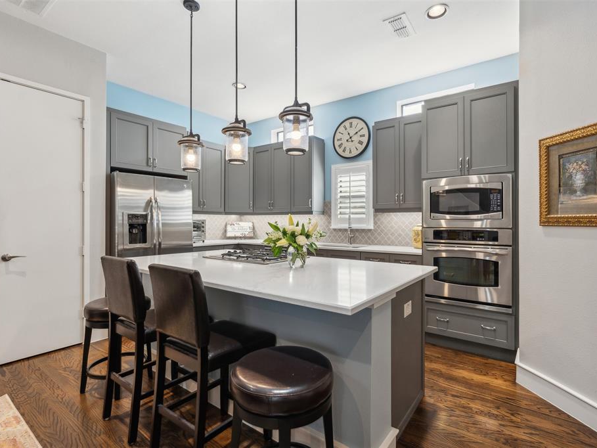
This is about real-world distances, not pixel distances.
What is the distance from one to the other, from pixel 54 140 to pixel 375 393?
3655 mm

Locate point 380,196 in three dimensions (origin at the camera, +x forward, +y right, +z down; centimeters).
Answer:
(396, 104, -35)

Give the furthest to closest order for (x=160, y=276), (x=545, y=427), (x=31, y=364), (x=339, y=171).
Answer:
(x=339, y=171) > (x=31, y=364) > (x=545, y=427) > (x=160, y=276)

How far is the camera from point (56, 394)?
2407 mm

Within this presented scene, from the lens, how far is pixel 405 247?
404cm

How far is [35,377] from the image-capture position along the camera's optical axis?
2.70m

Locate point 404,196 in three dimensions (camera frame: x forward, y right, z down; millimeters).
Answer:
(3739, 1277, -325)

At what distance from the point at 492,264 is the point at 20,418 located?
3827 mm

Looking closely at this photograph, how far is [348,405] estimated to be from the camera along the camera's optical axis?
5.25 ft

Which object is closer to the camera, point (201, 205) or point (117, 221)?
point (117, 221)

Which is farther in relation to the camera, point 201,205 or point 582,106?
point 201,205

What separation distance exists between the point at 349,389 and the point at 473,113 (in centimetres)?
286

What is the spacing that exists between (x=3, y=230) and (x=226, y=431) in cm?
269

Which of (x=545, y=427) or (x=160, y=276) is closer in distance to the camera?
(x=160, y=276)

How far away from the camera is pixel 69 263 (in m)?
3.35

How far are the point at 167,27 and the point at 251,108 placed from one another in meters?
2.19

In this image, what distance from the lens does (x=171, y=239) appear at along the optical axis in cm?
408

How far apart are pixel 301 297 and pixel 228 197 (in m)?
4.29

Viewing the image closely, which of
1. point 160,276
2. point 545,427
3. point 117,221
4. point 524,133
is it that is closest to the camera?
point 160,276

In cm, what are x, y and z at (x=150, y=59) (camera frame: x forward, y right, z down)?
(368, -167, -187)

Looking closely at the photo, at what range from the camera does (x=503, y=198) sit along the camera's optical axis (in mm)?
2877

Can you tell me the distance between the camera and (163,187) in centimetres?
399

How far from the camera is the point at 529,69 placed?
239 centimetres
